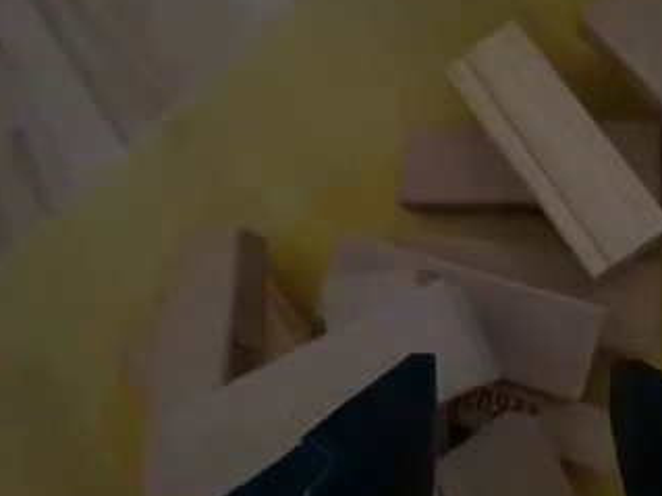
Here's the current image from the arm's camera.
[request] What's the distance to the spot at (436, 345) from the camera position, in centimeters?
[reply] Close to 14.2 centimeters.
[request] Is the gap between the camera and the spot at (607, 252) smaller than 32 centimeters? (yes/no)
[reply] Yes
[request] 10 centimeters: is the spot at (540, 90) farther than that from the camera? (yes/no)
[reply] Yes
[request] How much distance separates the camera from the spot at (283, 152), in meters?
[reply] About 0.236 meters.
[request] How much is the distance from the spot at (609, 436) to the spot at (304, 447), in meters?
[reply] That's roughly 0.110 meters.
